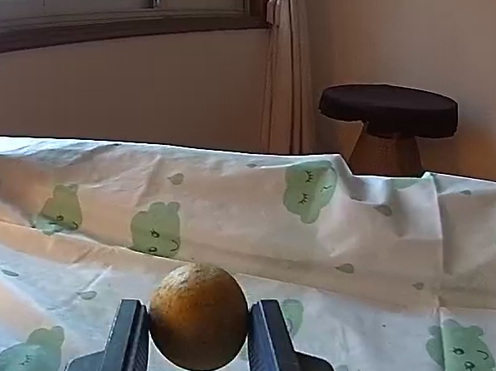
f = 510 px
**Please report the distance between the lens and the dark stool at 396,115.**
186.9 cm or so.

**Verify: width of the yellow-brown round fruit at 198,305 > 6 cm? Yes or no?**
no

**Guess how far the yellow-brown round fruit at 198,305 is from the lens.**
11.5 cm from the camera.

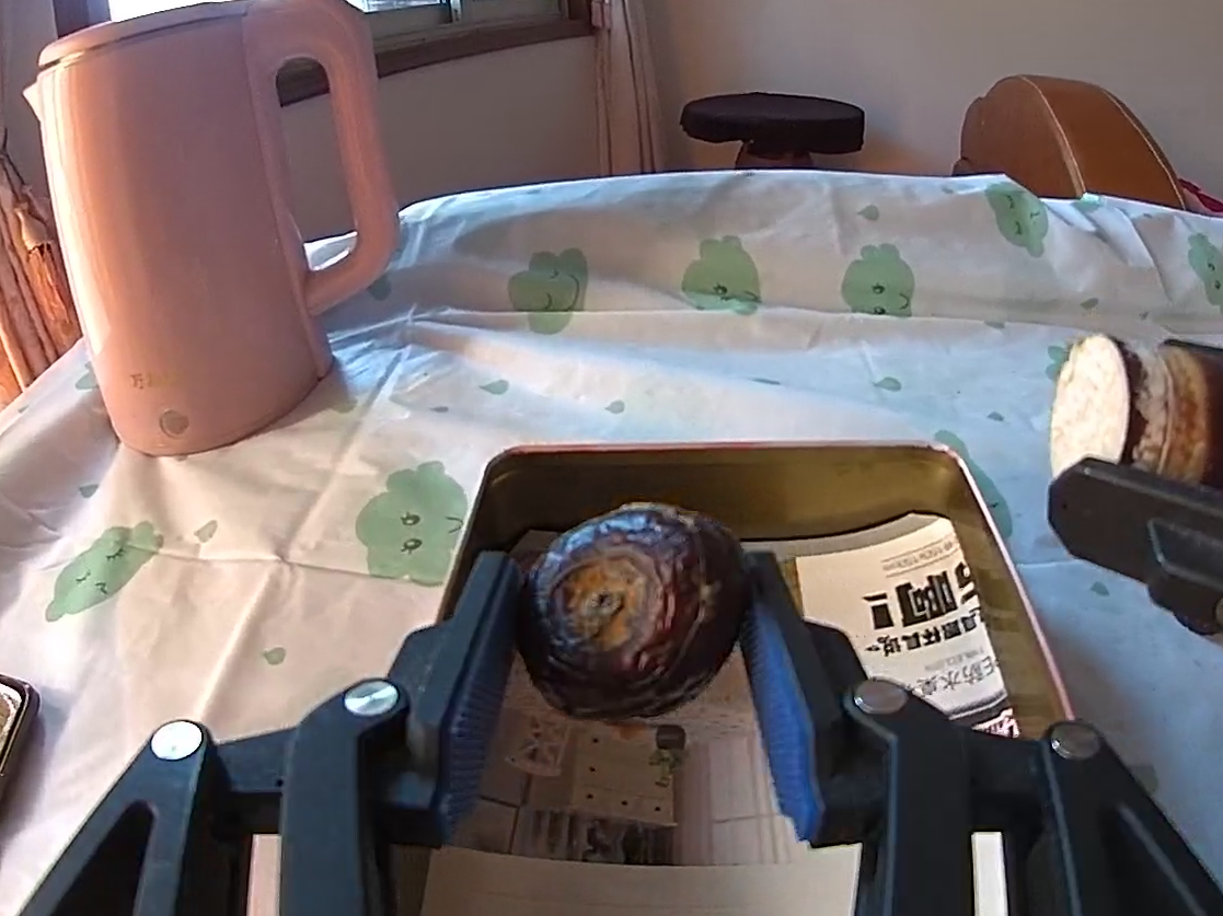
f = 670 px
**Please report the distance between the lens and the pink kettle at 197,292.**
26.6 cm or so.

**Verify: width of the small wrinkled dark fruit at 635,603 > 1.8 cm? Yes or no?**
yes

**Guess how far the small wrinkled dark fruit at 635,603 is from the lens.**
10.2 cm from the camera.

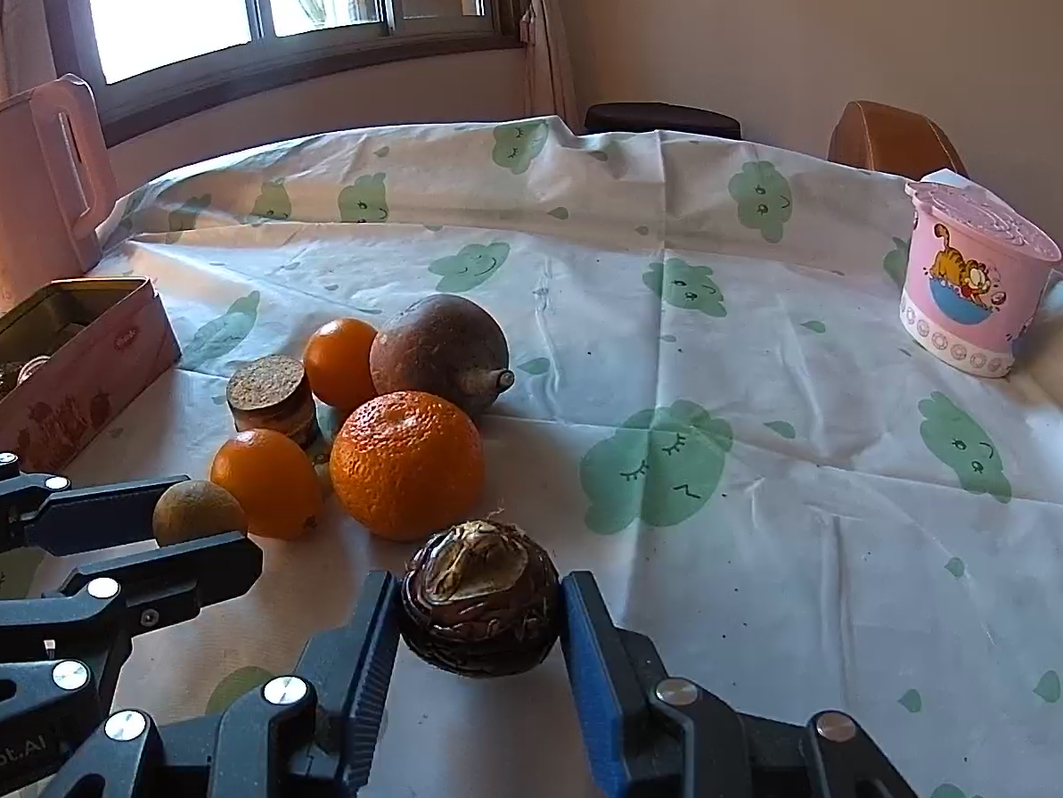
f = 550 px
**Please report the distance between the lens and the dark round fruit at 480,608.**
10.6 cm or so.

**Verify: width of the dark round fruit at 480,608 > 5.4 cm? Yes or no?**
no

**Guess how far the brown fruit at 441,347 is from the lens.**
17.8 cm from the camera.

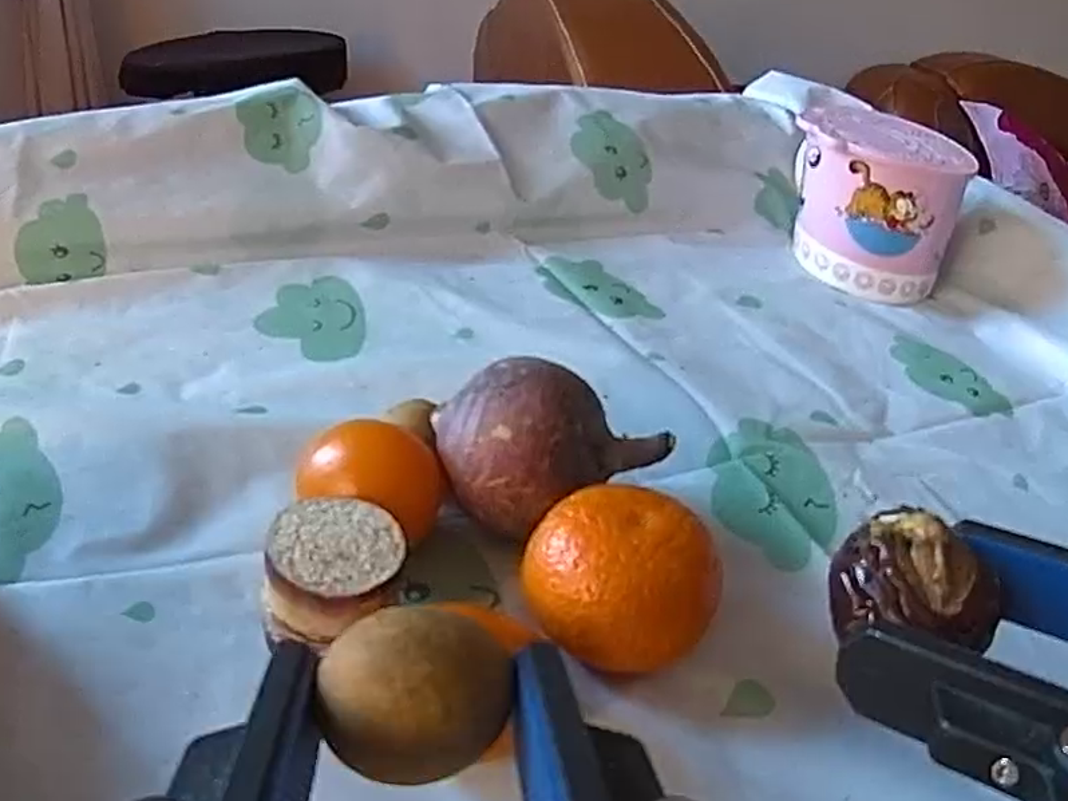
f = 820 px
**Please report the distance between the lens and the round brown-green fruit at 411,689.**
10.5 cm or so.

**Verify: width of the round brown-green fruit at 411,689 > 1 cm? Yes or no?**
yes

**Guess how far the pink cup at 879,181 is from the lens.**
33.9 cm from the camera.

